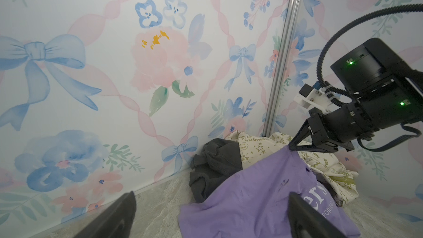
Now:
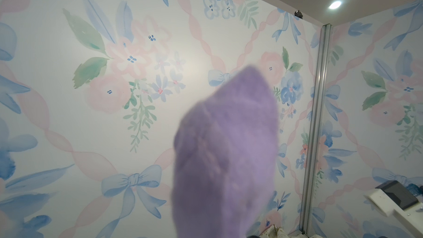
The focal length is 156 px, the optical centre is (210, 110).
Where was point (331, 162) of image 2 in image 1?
[300, 66]
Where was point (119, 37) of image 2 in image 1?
out of view
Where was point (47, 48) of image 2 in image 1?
out of view
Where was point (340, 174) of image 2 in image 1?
[306, 76]
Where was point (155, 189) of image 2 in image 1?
[79, 71]
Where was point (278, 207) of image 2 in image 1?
[244, 114]
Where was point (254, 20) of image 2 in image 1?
out of view
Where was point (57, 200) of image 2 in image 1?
out of view
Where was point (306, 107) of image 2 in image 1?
[282, 1]
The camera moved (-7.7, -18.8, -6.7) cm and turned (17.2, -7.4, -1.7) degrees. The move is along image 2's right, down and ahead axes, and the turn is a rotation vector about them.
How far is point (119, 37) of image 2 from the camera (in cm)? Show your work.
Same point in image 1: out of view, so can't triangulate
Depth by eye ~ 37.4 cm
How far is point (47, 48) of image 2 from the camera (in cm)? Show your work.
Same point in image 1: out of view, so can't triangulate
Depth by eye ~ 31.5 cm
